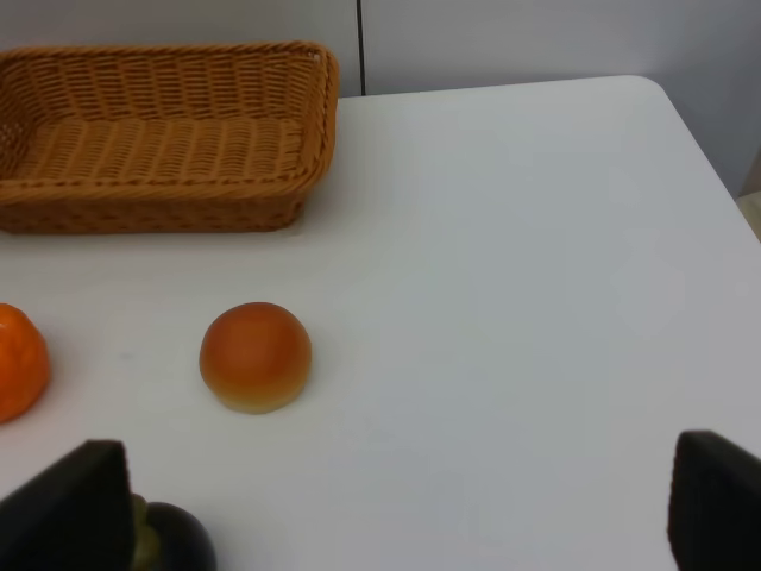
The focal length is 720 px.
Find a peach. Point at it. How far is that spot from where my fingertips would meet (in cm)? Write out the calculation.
Where the fingertips would meet: at (398, 467), depth ≈ 12.0 cm
Peach: at (253, 356), depth ≈ 41.2 cm
Ahead = object depth − fingertip depth = 41.2 − 12.0 = 29.2 cm
Right of the fingertips ≈ -7.6 cm
Down from the fingertips ≈ 1.0 cm
Straight-line distance = √(ahead² + right² + down²) = √(29.2² + (-7.6)² + 1.0²) = 30.2 cm
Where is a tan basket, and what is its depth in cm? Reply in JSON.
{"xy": [167, 214], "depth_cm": 52.5}
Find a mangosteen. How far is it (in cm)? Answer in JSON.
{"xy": [171, 541], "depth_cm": 33.9}
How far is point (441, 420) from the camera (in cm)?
43.8
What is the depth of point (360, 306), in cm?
50.1
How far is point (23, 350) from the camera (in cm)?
41.8
